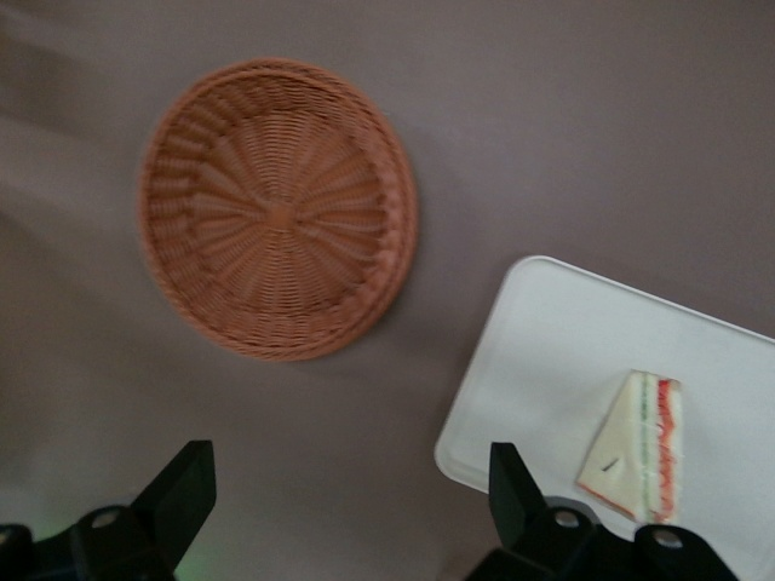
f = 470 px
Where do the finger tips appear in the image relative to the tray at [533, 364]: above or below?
below

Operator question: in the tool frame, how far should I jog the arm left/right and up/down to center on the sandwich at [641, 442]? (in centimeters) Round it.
28 centimeters to the right / 15 centimeters down

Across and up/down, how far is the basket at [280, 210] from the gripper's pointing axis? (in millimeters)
103 millimeters to the left / 87 millimeters up

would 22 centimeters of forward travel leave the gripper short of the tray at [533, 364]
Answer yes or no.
yes

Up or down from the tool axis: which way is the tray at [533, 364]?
down

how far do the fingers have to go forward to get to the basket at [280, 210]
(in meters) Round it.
0.35 meters

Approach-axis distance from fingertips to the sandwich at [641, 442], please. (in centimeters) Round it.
30 centimeters

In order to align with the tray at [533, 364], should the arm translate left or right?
right

